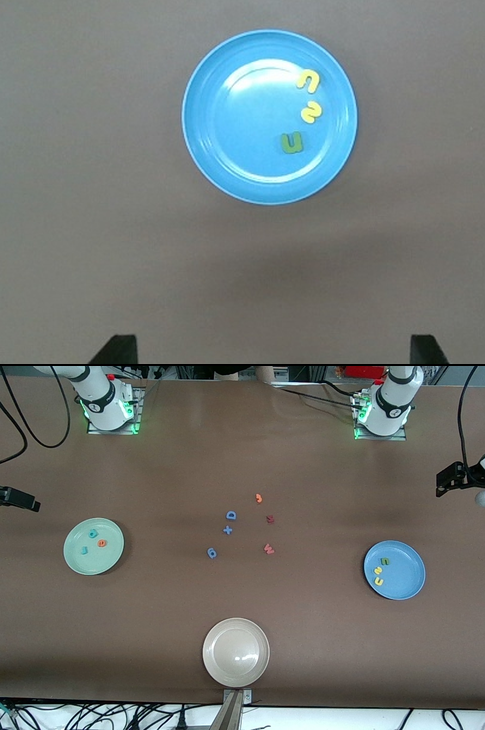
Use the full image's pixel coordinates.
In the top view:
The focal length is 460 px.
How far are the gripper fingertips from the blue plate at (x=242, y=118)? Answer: about 40.0 centimeters
